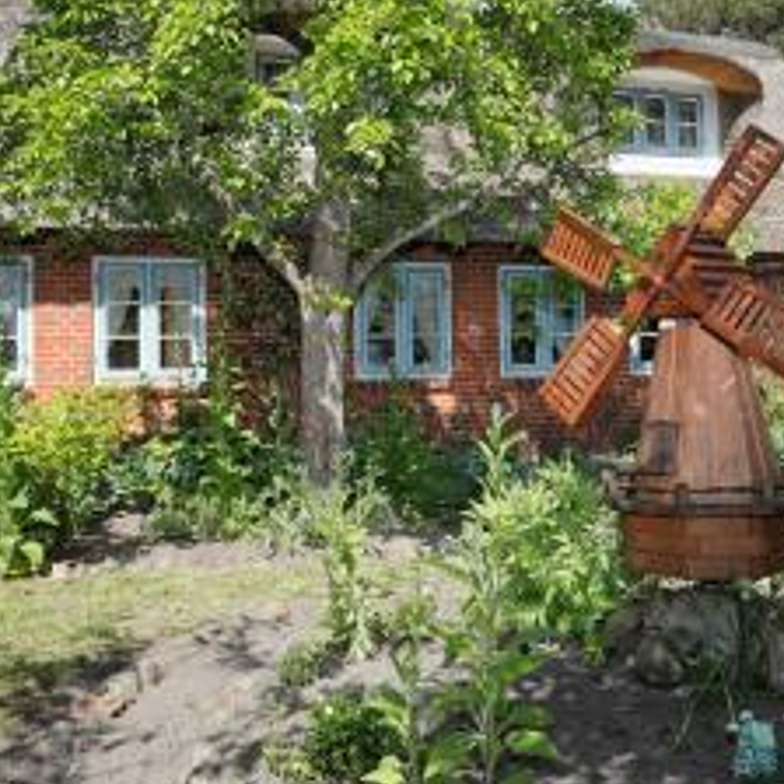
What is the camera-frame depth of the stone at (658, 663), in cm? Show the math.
Edge pixels: (656, 635), (656, 686)
True span across the view: about 23.6 cm
Apparent span = 686 - 635 = 51 px
Focal length: about 1150 px
Distance from the camera = focal length * true span / apparent span = 1150 * 23.6 / 51 = 532.2 cm
